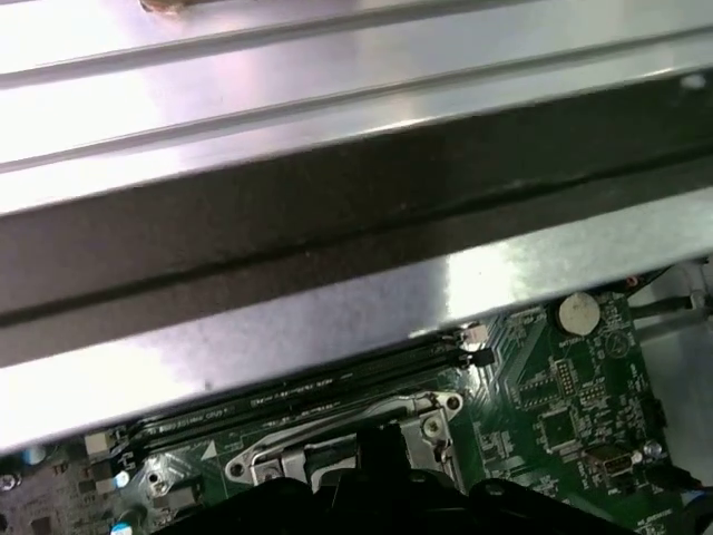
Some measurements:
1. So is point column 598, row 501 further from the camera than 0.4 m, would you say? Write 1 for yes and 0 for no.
0
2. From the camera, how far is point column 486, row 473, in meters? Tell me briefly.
About 0.194 m.
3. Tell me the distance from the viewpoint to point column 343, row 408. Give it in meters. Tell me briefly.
Maybe 0.184 m.
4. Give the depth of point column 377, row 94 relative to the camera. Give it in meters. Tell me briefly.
Depth: 0.217 m.
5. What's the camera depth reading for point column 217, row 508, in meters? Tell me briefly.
0.093 m or so.
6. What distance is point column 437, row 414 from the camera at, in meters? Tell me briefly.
It's about 0.186 m away.
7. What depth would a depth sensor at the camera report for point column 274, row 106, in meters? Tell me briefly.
Estimated at 0.209 m.
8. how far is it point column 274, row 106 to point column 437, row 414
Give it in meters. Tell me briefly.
Straight line: 0.158 m.
